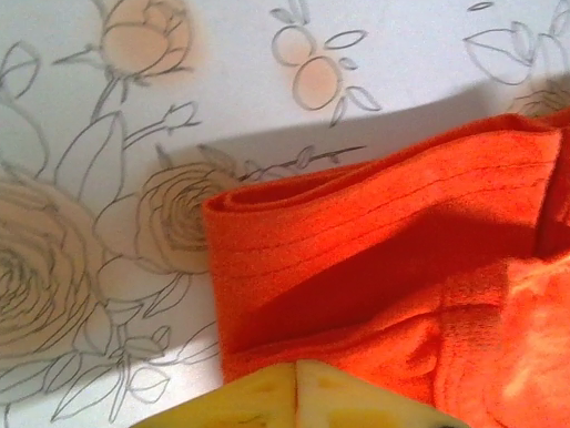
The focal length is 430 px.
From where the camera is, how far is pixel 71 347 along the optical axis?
9.4 cm

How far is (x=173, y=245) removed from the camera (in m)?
0.098

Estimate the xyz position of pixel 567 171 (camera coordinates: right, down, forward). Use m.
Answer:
(0.077, -0.012, 0.116)

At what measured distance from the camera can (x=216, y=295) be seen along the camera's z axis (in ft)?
0.322

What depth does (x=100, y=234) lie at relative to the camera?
92 mm

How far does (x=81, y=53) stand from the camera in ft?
0.278

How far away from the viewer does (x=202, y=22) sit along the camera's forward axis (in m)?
0.092

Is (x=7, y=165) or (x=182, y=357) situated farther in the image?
(x=182, y=357)

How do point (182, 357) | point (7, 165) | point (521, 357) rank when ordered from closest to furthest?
1. point (7, 165)
2. point (182, 357)
3. point (521, 357)

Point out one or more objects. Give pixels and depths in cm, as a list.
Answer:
- folded cloth (396, 235): 10.6 cm

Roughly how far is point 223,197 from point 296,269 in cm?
2.3

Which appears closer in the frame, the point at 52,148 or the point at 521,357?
the point at 52,148

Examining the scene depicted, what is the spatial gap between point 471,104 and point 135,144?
0.296 ft

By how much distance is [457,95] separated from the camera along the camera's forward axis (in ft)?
0.389

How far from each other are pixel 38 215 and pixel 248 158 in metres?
0.046

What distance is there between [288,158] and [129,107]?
0.122 feet

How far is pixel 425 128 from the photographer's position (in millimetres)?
117

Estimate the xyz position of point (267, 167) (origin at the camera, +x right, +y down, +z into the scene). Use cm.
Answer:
(-0.4, -1.1, 10.3)
